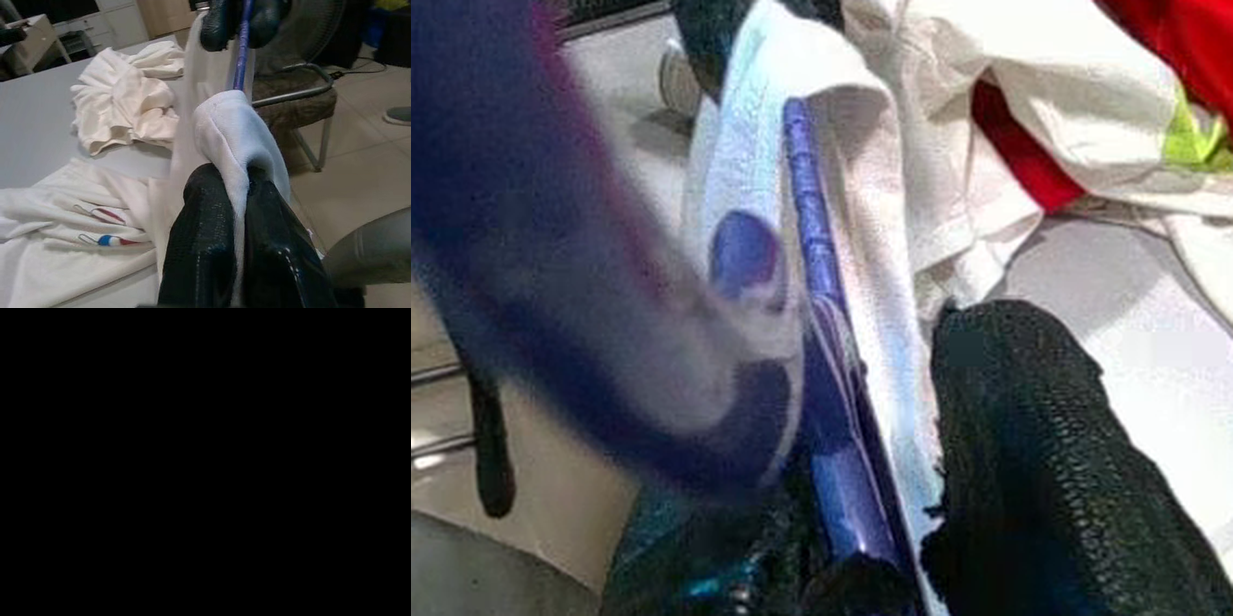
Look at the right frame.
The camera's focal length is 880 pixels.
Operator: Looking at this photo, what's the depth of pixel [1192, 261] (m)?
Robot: 0.400 meters
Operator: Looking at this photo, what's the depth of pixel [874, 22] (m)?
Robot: 0.415 meters
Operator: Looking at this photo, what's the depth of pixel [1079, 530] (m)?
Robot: 0.063 meters
